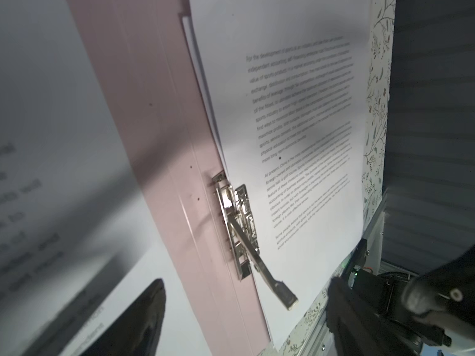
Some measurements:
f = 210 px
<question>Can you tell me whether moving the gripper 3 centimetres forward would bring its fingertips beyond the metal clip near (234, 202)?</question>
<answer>nope</answer>
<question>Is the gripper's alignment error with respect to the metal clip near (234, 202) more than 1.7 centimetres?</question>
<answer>nope</answer>
